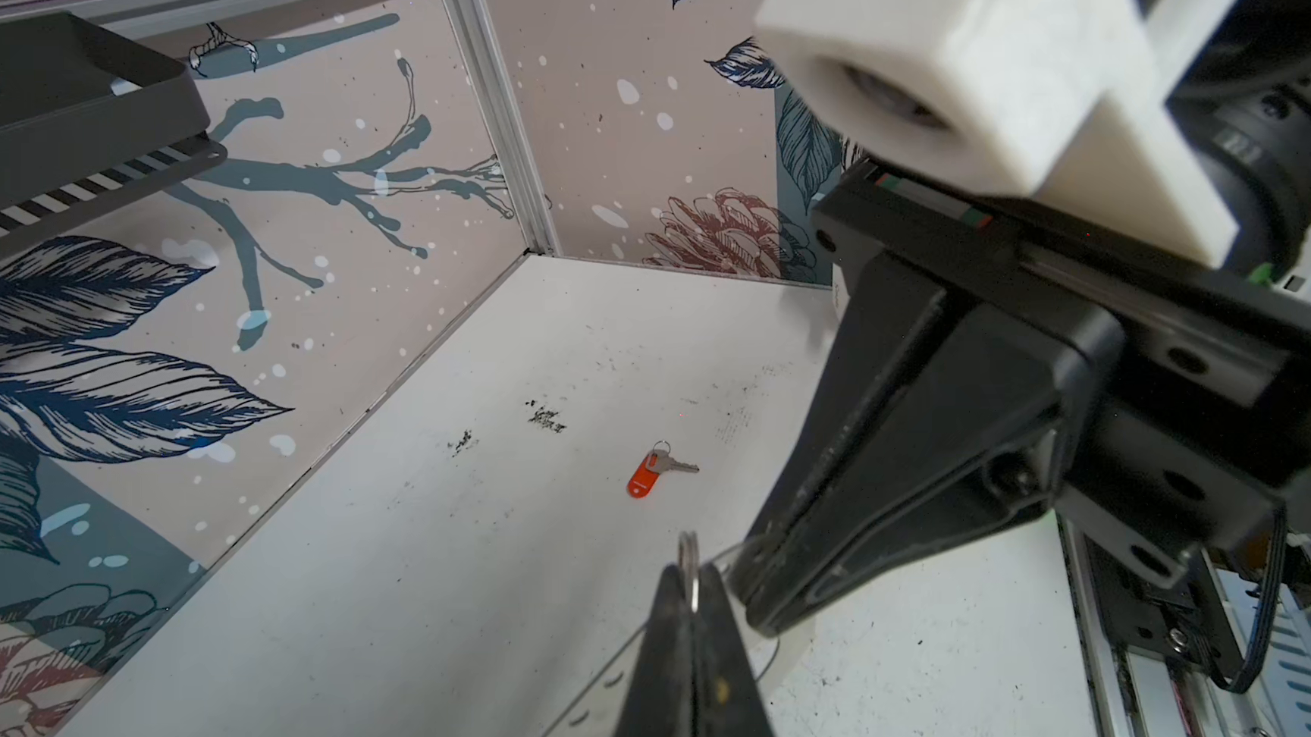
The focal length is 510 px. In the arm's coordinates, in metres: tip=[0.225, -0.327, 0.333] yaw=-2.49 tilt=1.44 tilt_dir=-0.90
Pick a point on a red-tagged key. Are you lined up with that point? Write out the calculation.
Red-tagged key: pixel (655, 467)
Spot straight below the gripper: below the image
Error right in the image ≈ -0.070 m
Error up in the image ≈ 0.279 m
Image right, in the arm's axes = (cos(yaw), sin(yaw)) = (cos(-2.49), sin(-2.49)) = (-0.795, -0.606)
Image up, in the arm's axes = (-sin(yaw), cos(yaw)) = (0.606, -0.795)
Move = error right * image right + error up * image up = -0.070 * (-0.795, -0.606) + 0.279 * (0.606, -0.795) = (0.225, -0.179) m
Target = tip + move = (0.225, -0.327) + (0.225, -0.179) = (0.450, -0.506) m
Distance to move = sqrt(0.225^2 + (-0.179)^2) = 0.288 m
Lined up (within 0.02 m)? 0.288 >= 0.02, so no
